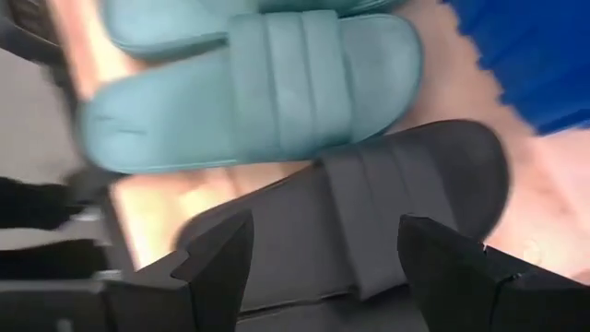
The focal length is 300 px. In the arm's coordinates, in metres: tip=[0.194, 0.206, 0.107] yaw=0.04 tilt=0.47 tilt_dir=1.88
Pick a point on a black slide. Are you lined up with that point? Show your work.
Black slide: at (369, 216)
Spot straight below the gripper: (329, 208)
Offset right in the picture ≈ 0.024 m
Offset up in the picture ≈ -0.004 m
Picture right, in the arm's axes = (cos(yaw), sin(yaw)) = (cos(0.04), sin(0.04)) = (0.999, 0.040)
Picture up, in the arm's axes = (-sin(yaw), cos(yaw)) = (-0.040, 0.999)
Move = offset right * picture right + offset up * picture up = 0.024 * (0.999, 0.040) + (-0.004) * (-0.040, 0.999) = (0.024, -0.003) m
Target = tip + move = (0.194, 0.206) + (0.024, -0.003) = (0.218, 0.203) m
Distance to move = sqrt(0.024^2 + (-0.003)^2) = 0.024 m
Lined up (within 0.02 m)? 0.024 >= 0.02, so no
